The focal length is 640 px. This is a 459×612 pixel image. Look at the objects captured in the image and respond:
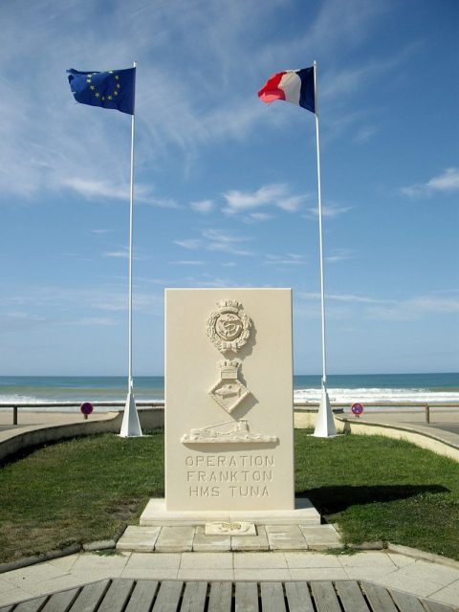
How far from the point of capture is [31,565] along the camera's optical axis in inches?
218

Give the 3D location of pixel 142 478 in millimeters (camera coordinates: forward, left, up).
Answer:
(9836, 1338, -2669)

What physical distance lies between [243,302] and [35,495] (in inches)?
155

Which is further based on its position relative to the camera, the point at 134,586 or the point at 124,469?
the point at 124,469

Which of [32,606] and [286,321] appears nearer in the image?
[32,606]

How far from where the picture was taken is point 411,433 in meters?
13.6

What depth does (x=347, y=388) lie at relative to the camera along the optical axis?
75.4 meters

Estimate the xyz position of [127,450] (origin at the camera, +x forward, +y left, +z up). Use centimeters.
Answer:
(1312, 210, -299)

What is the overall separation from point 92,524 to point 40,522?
23.3 inches

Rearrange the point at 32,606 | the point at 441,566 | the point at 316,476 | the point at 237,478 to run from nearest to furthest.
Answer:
the point at 32,606 < the point at 441,566 < the point at 237,478 < the point at 316,476

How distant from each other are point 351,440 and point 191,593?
10.2 metres

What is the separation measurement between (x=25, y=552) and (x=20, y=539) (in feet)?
1.64

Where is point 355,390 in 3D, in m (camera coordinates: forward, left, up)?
(69.62, -13.77, -9.26)

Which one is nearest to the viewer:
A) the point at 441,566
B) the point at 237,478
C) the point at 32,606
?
the point at 32,606

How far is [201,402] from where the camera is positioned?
7.24m

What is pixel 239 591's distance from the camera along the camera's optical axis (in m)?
4.94

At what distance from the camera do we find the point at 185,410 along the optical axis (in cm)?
723

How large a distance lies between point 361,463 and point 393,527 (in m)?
4.73

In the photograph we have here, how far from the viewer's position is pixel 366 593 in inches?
192

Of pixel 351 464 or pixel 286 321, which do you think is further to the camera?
pixel 351 464

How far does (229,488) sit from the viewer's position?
7199 millimetres

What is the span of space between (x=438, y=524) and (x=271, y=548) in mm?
1968

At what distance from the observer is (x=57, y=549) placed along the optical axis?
5848 mm
